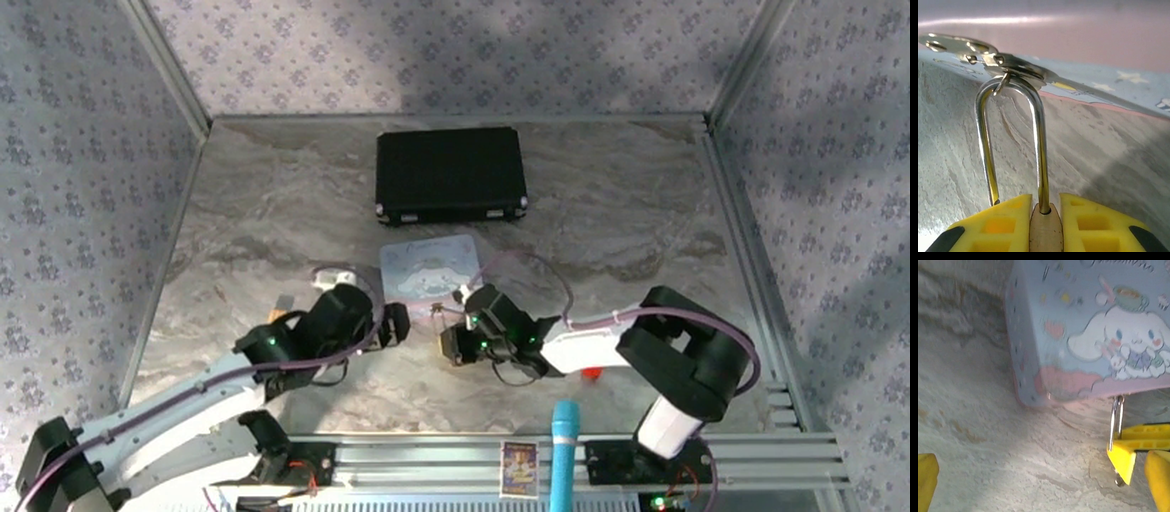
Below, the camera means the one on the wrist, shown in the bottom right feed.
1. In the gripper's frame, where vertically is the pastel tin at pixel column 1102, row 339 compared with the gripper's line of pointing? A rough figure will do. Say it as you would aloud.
up: four centimetres
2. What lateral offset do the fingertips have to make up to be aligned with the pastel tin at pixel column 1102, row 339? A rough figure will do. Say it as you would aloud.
right: five centimetres
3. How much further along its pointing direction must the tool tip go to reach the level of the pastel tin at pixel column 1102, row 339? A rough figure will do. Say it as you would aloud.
nine centimetres
